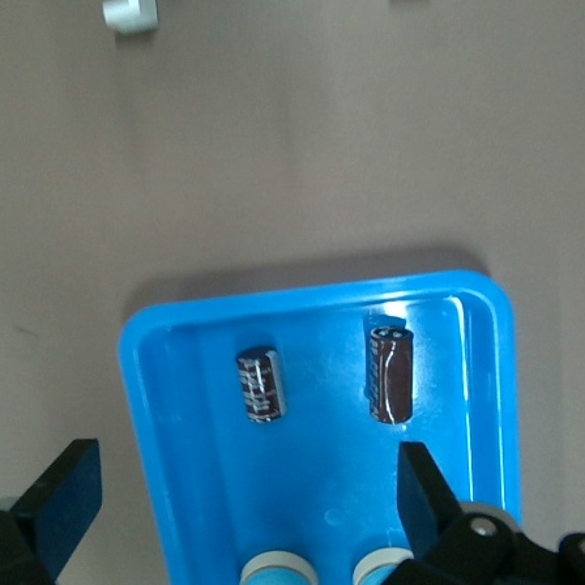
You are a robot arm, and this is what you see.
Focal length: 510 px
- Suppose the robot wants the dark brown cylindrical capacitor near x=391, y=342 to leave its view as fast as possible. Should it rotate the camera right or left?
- left
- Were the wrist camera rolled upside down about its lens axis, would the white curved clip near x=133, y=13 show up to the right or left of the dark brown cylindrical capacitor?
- right
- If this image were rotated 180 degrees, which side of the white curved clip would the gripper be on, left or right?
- left
